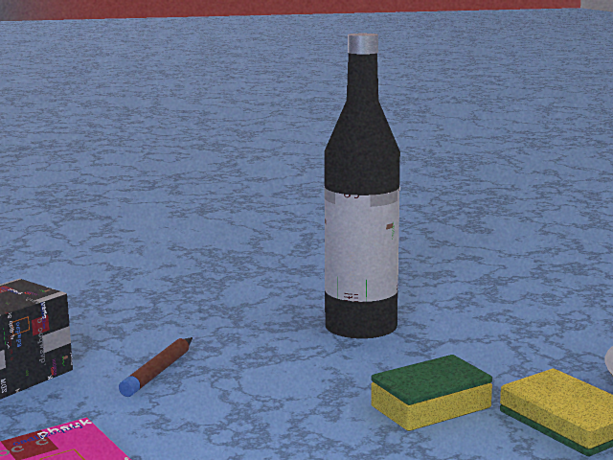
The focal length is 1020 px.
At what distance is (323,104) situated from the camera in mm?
2472

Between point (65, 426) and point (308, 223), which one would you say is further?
point (308, 223)

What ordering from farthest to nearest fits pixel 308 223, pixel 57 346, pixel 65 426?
pixel 308 223, pixel 57 346, pixel 65 426

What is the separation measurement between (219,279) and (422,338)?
0.294 m

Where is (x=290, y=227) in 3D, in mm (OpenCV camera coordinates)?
(-22, -3, 1436)

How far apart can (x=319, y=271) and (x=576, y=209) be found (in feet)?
1.575

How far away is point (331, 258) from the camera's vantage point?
1.031 metres

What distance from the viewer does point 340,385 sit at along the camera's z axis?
3.052 feet

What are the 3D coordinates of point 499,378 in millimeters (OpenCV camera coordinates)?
(179, 137, 942)

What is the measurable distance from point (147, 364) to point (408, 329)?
0.279 metres

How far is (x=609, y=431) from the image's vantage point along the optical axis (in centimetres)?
80.3

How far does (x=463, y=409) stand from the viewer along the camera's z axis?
0.864m

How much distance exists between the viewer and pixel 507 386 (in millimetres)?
866

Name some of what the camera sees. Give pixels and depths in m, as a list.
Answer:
- marker (154, 367): 0.944 m
- sponge (431, 392): 0.844 m

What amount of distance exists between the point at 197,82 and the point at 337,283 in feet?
6.258

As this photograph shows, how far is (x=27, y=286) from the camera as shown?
3.179 ft

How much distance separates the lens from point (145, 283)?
1.212 meters
